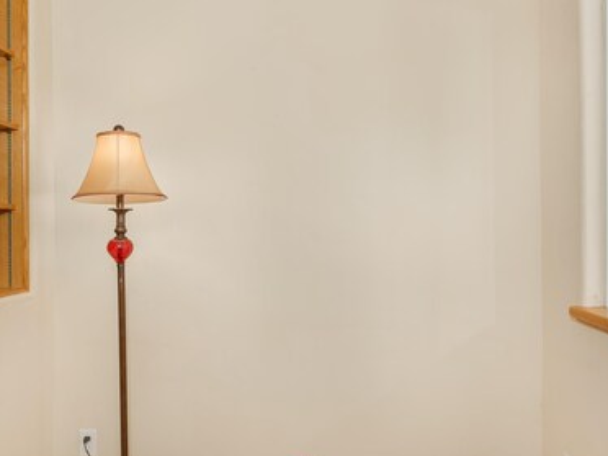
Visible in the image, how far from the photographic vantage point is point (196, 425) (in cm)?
267

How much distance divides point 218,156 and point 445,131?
3.42ft

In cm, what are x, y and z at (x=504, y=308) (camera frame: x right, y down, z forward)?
(92, 37, 256)

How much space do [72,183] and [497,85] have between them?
199 centimetres

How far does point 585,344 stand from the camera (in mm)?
2083

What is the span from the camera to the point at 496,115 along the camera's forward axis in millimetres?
2575

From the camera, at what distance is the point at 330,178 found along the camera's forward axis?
104 inches

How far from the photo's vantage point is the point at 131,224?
272 cm

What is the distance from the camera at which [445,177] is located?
8.50 feet

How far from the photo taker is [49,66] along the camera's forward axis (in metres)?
2.74

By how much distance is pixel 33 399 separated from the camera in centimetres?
257

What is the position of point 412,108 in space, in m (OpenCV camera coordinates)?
(0.50, -0.54, 2.61)

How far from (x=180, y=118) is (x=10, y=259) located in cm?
93

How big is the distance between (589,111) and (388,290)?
1.13 m

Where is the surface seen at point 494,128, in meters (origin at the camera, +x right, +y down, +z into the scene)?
(0.88, -0.46, 2.58)

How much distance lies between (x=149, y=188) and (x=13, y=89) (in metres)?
0.83

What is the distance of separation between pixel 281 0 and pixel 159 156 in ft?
2.95

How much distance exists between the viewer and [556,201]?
2362 millimetres
